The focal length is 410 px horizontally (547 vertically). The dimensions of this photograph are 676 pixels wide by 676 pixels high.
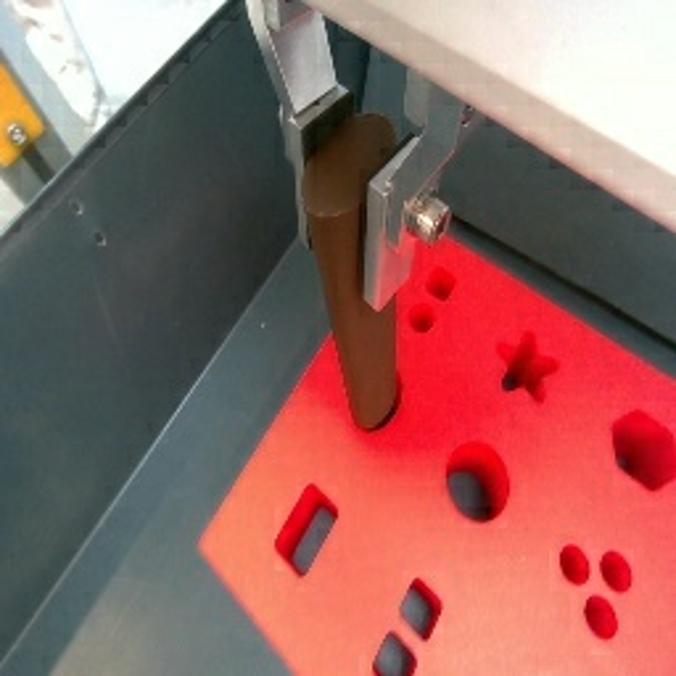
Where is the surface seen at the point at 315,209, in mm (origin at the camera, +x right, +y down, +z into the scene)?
(-4, -27, 118)

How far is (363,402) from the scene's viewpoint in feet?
0.713

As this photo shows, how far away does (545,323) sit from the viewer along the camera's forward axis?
10.59 inches

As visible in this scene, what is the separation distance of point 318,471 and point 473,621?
0.340ft

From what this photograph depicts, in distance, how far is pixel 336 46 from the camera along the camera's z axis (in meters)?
0.351

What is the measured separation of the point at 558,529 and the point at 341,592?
121mm

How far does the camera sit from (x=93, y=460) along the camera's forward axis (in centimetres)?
29.3

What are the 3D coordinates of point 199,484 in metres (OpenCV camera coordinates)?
(-0.098, 0.083, 0.308)

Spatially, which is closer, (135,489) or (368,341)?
(368,341)

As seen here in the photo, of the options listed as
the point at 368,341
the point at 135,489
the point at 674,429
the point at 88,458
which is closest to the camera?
the point at 368,341

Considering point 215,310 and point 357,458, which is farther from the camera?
point 215,310

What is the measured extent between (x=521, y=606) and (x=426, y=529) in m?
0.054

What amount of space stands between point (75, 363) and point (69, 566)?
119mm

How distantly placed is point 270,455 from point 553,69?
0.225 m

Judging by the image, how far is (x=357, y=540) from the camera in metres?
0.234

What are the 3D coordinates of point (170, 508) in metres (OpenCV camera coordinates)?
(-0.119, 0.095, 0.305)

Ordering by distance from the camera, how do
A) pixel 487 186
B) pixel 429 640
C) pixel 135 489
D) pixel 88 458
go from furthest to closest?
pixel 487 186
pixel 135 489
pixel 88 458
pixel 429 640

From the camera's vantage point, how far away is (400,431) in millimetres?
255

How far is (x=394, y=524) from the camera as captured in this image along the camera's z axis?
0.235 meters

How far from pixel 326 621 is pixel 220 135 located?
0.254m

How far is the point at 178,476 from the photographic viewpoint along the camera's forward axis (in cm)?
31.3

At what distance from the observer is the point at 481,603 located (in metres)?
0.215

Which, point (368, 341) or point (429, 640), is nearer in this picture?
point (368, 341)
